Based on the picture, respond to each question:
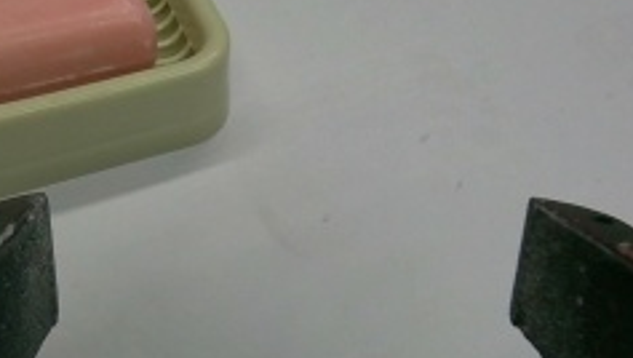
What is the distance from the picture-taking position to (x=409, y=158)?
0.214 meters

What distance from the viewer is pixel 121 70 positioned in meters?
0.172

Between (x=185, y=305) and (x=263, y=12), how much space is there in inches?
5.38

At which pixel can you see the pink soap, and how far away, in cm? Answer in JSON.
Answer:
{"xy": [12, 20], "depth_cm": 15.4}

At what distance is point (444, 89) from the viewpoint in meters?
0.240

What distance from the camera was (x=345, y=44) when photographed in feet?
0.802

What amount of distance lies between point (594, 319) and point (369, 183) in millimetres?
124

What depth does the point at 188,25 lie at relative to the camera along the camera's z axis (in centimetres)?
19.4

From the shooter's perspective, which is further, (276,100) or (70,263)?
(276,100)

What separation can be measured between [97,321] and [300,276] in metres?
0.061

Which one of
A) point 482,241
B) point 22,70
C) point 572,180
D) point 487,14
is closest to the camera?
point 22,70

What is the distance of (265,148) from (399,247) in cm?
5.6

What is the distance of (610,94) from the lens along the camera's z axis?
0.258m

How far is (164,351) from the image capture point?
15.4 centimetres

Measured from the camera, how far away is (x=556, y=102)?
0.814ft

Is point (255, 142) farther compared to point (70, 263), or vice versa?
point (255, 142)

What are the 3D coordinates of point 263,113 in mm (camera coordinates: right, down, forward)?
(-20, -24, 213)

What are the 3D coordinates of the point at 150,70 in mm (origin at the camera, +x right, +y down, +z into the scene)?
(-50, -33, 170)
